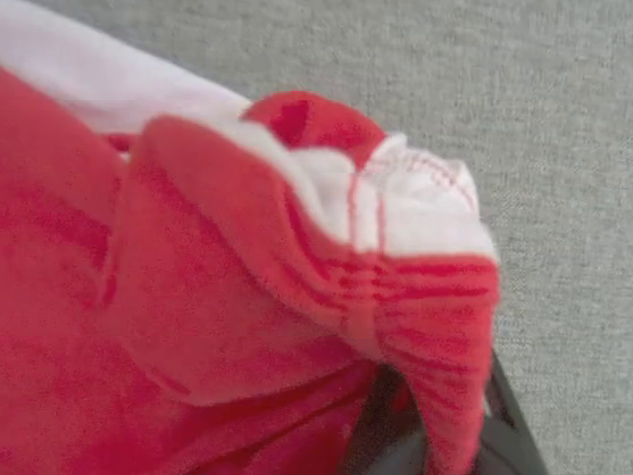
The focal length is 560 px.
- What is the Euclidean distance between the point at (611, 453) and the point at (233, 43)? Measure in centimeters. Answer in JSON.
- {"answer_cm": 14.2}
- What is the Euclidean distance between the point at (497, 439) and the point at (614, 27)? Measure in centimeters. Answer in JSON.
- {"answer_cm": 11.9}
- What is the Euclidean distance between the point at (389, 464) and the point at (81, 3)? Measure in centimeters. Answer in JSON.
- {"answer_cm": 11.4}
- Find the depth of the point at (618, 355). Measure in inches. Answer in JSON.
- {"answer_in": 5.5}
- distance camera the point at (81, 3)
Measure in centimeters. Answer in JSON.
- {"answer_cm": 13.1}
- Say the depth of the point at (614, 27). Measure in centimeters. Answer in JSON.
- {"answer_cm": 14.0}
